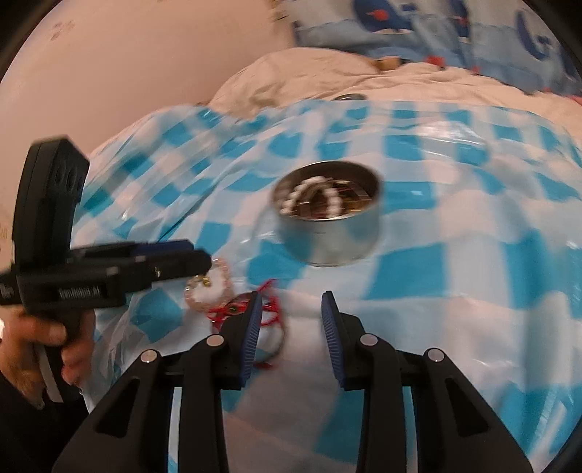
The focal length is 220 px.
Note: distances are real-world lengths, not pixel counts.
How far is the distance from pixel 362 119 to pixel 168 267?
44.8 cm

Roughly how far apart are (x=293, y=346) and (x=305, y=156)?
0.884 feet

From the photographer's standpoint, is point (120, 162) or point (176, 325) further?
point (120, 162)

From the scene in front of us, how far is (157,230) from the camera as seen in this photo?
291 millimetres

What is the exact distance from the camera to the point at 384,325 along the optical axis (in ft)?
0.40

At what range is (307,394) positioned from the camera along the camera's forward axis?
11.7 cm

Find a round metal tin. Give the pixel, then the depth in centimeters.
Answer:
[326, 222], 15.1 centimeters

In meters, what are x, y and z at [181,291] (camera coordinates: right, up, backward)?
(-0.119, -0.052, -0.218)

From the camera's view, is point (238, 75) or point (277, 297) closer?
point (277, 297)

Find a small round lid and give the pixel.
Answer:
(351, 96)

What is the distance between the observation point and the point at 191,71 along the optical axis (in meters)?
0.67

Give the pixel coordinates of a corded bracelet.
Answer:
(269, 312)

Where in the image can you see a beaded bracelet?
(209, 287)

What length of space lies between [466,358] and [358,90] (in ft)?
2.40

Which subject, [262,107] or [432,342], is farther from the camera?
[262,107]

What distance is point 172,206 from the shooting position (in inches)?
11.60

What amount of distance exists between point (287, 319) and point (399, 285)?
8.4cm

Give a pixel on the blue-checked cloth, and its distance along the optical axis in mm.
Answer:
(454, 254), 122 mm

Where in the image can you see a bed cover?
[291,76]

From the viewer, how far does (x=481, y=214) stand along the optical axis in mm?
131

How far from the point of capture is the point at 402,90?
0.47m

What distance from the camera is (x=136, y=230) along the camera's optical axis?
280 millimetres

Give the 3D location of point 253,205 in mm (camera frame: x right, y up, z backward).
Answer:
(-42, 43, -240)
